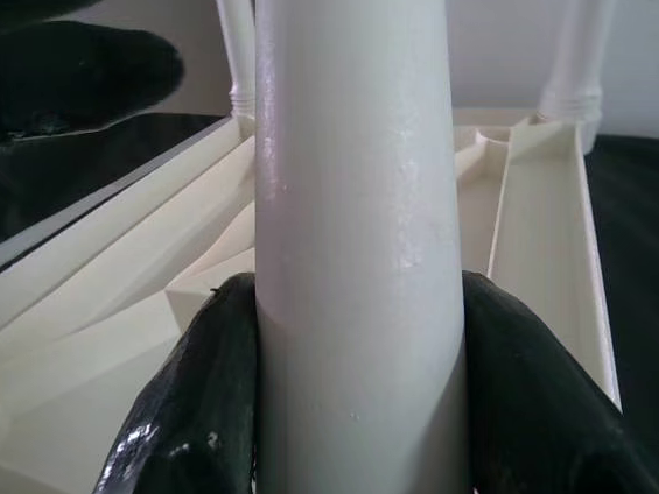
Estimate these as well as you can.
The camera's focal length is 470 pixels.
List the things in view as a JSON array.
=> ["white cylindrical leg in the gripper", "two white legs in the background", "cream ribbed panel", "black gripper fingers", "dark surface", "grey wall"]
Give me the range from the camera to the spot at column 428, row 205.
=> 0.072 m
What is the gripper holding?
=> a white cylindrical leg
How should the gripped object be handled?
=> Grip its smooth, round sides firmly so it doesn't slip.
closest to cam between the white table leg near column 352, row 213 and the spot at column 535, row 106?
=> The white table leg near column 352, row 213
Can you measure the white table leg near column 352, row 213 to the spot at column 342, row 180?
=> 0.005 m
